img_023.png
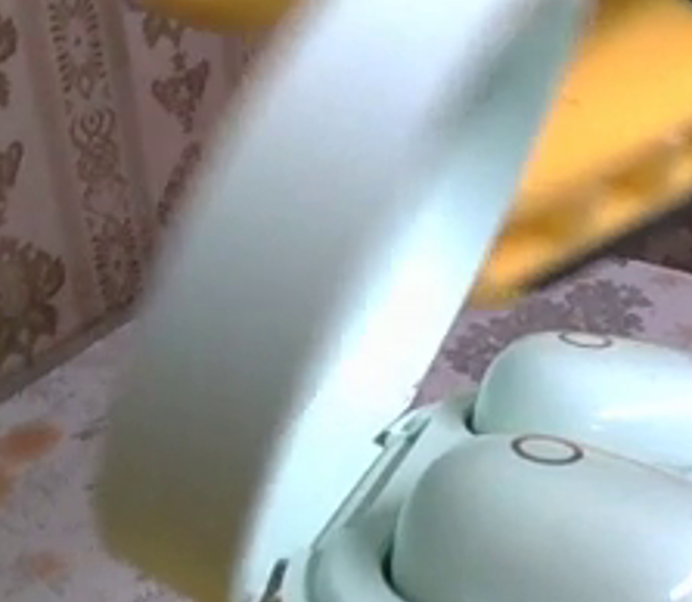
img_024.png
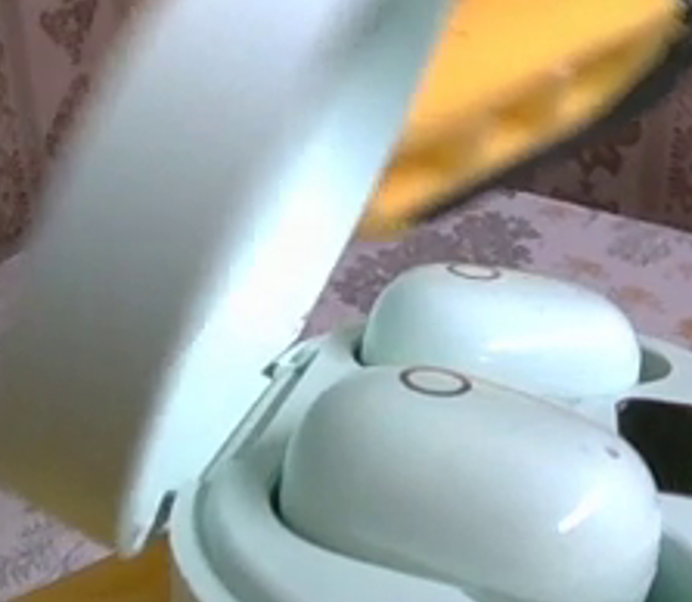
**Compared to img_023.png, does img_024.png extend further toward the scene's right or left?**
right

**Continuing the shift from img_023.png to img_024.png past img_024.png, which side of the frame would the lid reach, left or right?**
left

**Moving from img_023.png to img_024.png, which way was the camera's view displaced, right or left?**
right

